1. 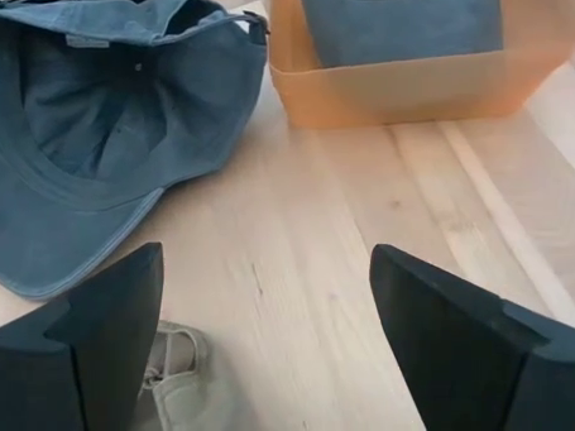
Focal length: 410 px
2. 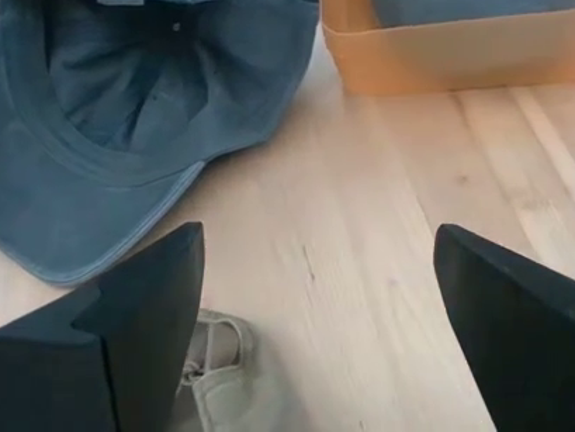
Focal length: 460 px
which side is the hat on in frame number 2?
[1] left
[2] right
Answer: 1
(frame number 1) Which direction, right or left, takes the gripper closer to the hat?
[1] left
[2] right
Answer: 1
